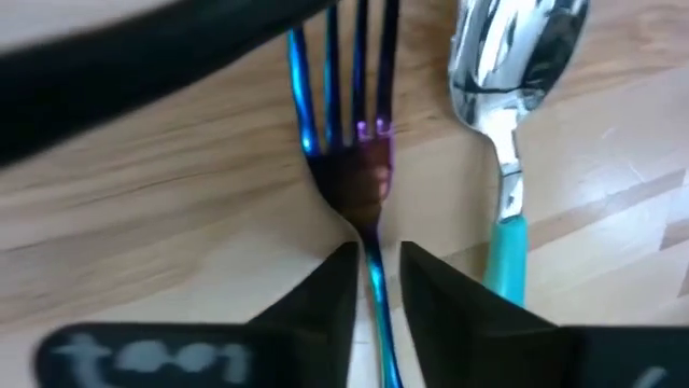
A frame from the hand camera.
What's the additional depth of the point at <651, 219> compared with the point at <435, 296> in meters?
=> 0.060 meters.
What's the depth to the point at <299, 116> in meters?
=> 0.080 meters.
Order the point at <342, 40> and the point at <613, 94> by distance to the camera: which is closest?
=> The point at <342, 40>.
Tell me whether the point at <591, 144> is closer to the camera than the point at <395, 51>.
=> No.
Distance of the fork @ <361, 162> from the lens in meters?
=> 0.088 meters.
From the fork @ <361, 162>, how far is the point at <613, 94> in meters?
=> 0.080 meters.
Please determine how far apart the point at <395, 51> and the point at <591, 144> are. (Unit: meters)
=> 0.075 meters.
